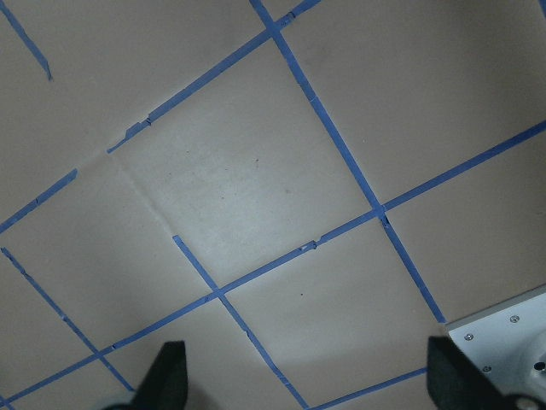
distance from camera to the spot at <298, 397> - 0.614 m.
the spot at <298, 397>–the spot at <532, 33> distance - 0.565 m.
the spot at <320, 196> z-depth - 0.488 m.
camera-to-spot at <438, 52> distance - 0.414 m.
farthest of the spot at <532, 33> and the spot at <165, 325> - The spot at <165, 325>.
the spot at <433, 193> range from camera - 0.471 m.
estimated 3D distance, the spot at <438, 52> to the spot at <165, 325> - 0.508 m.
